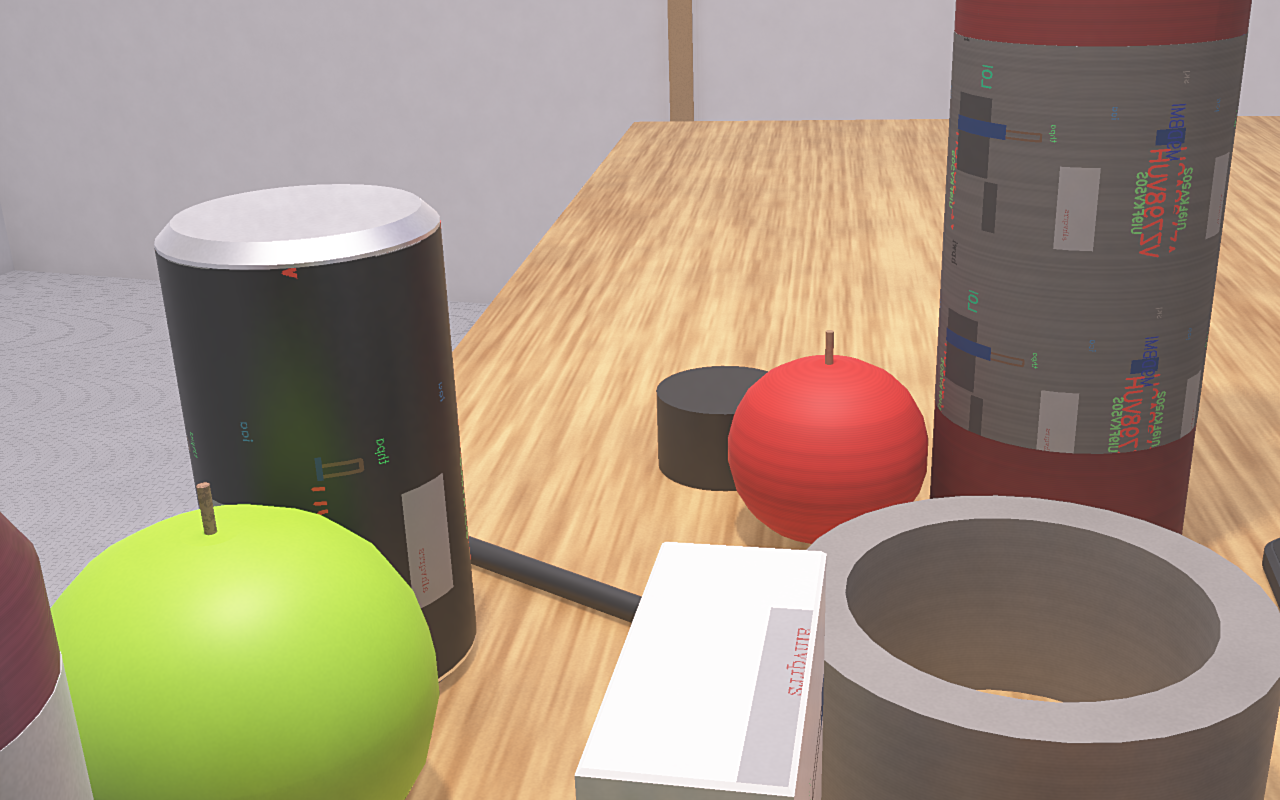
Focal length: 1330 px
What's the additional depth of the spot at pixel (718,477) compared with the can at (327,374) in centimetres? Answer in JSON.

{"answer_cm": 14.8}

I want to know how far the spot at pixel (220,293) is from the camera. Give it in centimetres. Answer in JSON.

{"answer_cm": 28.9}

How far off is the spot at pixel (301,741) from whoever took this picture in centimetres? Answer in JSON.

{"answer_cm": 24.1}

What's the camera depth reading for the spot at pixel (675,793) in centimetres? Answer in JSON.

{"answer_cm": 17.5}

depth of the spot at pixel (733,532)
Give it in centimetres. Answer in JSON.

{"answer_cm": 41.8}

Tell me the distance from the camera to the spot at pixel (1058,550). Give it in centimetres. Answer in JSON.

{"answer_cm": 31.5}

